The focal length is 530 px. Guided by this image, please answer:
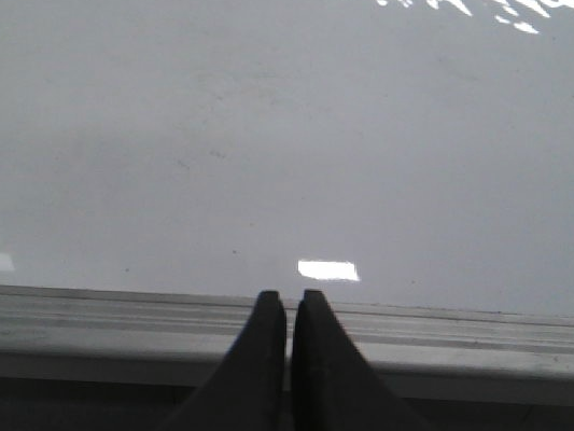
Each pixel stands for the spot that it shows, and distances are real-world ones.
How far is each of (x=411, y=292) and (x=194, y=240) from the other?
0.078 metres

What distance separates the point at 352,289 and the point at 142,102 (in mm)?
99

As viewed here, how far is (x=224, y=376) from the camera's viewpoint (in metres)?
0.081

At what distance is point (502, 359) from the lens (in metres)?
0.183

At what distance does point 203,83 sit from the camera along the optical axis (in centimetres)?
18.9

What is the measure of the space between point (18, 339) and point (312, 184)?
4.34 inches

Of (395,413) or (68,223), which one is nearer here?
(395,413)

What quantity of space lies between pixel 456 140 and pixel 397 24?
4.7 centimetres

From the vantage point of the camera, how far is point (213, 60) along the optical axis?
18.9cm

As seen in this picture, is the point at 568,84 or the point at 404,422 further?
the point at 568,84

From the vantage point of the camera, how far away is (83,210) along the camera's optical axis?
0.614 ft

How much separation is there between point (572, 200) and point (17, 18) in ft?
0.680

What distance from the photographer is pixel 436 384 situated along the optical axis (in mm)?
188

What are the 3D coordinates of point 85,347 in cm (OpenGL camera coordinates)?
(-6.7, -4.3, -18.1)

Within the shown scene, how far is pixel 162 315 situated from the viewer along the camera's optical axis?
0.184 m

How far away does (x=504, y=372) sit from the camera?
0.183m

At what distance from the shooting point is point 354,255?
0.617ft

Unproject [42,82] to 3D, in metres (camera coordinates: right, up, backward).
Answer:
(-0.086, 0.047, -0.187)

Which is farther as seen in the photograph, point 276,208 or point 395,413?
point 276,208

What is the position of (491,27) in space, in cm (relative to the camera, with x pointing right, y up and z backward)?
(7.5, 6.8, -19.0)
